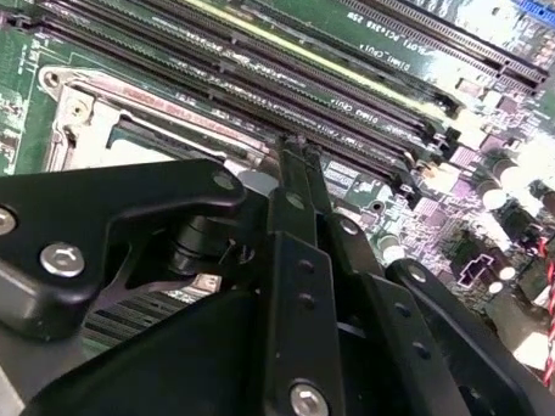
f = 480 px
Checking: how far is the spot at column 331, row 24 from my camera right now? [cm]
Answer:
15.3
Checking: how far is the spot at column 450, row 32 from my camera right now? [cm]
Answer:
14.4
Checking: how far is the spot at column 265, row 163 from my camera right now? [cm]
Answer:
15.6
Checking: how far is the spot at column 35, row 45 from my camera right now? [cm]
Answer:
15.8
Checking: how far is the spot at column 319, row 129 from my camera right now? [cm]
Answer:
16.8
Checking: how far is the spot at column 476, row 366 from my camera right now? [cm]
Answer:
10.1
